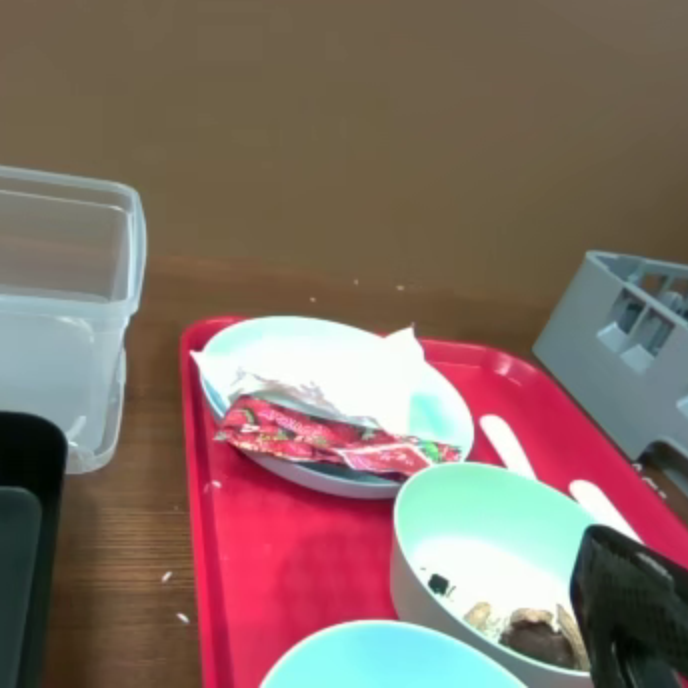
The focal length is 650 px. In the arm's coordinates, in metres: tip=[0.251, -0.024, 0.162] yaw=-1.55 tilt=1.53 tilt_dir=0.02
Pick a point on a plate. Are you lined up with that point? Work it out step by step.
Plate: at (259, 337)
Spot straight below the gripper: below the picture
Error right in the picture: about 0.028 m
Error up in the picture: about 0.352 m
Picture right, in the arm's axes = (cos(yaw), sin(yaw)) = (cos(-1.55), sin(-1.55)) = (0.021, -1.000)
Picture up, in the arm's axes = (-sin(yaw), cos(yaw)) = (1.000, 0.021)
Move = error right * picture right + error up * picture up = 0.028 * (0.021, -1.000) + 0.352 * (1.000, 0.021) = (0.353, -0.021) m
New position = tip + move = (0.251, -0.024) + (0.353, -0.021) = (0.604, -0.045) m
Distance to move = sqrt(0.353^2 + (-0.021)^2) = 0.354 m
Lined up (within 0.02 m)? 0.354 >= 0.02, so no
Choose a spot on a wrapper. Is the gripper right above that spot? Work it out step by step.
Wrapper: at (335, 439)
Spot straight below the gripper: below the picture
Error right in the picture: about 0.069 m
Error up in the picture: about 0.219 m
Picture right, in the arm's axes = (cos(yaw), sin(yaw)) = (cos(-1.55), sin(-1.55)) = (0.021, -1.000)
Picture up, in the arm's axes = (-sin(yaw), cos(yaw)) = (1.000, 0.021)
Move = error right * picture right + error up * picture up = 0.069 * (0.021, -1.000) + 0.219 * (1.000, 0.021) = (0.220, -0.064) m
New position = tip + move = (0.251, -0.024) + (0.220, -0.064) = (0.471, -0.088) m
Distance to move = sqrt(0.220^2 + (-0.064)^2) = 0.229 m
Lined up (within 0.02 m)? 0.229 >= 0.02, so no
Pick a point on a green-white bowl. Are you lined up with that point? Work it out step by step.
Green-white bowl: at (483, 529)
Spot straight below the gripper: below the picture
Error right in the picture: about 0.151 m
Error up in the picture: about 0.184 m
Picture right, in the arm's axes = (cos(yaw), sin(yaw)) = (cos(-1.55), sin(-1.55)) = (0.021, -1.000)
Picture up, in the arm's axes = (-sin(yaw), cos(yaw)) = (1.000, 0.021)
Move = error right * picture right + error up * picture up = 0.151 * (0.021, -1.000) + 0.184 * (1.000, 0.021) = (0.187, -0.147) m
New position = tip + move = (0.251, -0.024) + (0.187, -0.147) = (0.438, -0.171) m
Distance to move = sqrt(0.187^2 + (-0.147)^2) = 0.238 m
Lined up (within 0.02 m)? 0.238 >= 0.02, so no
